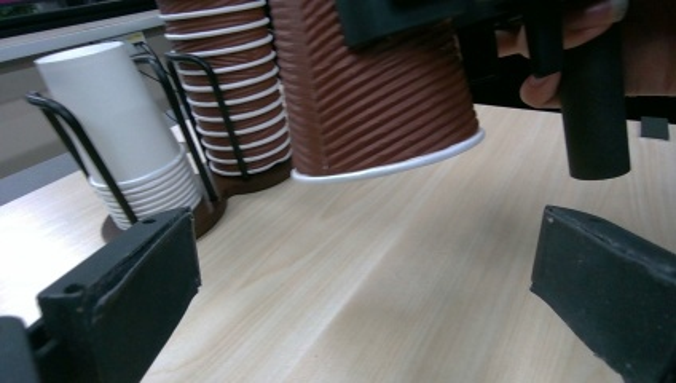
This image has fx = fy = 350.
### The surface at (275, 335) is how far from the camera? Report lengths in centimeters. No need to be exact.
20 centimeters

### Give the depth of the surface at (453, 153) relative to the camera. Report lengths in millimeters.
130 millimeters

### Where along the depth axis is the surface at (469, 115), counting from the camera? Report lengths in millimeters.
137 millimeters

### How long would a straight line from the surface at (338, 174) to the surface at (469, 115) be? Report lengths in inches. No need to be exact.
2 inches

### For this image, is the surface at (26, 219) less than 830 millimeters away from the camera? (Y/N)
Y

